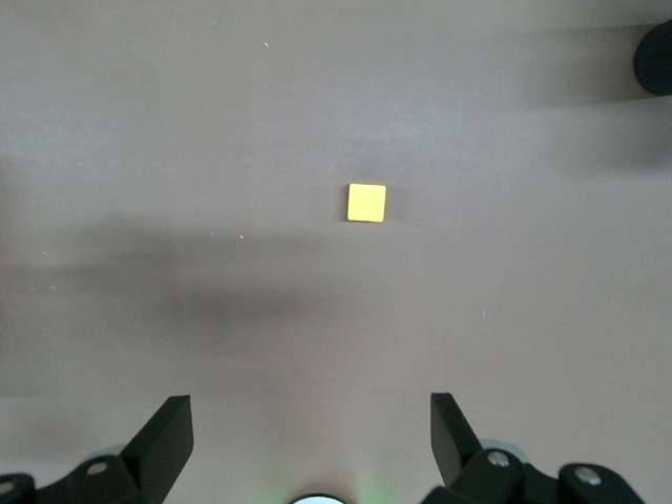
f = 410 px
When the spot at pixel (x=210, y=274) and the spot at pixel (x=585, y=478) are compared by camera distance, the farther is the spot at pixel (x=210, y=274).
The range from the camera to the yellow block at (x=365, y=203) is 22.0 inches.
The distance from the camera to the spot at pixel (x=394, y=64) is 22.1 inches.
The spot at pixel (x=91, y=407) is at a depth of 26.7 inches.
Relative to the camera, the spot at pixel (x=357, y=163) sits at a depth of 23.2 inches.
The distance between the camera and the spot at pixel (x=63, y=228) comes out to 24.4 inches.
Relative to the camera, the spot at pixel (x=478, y=215) sits at a depth of 23.6 inches.
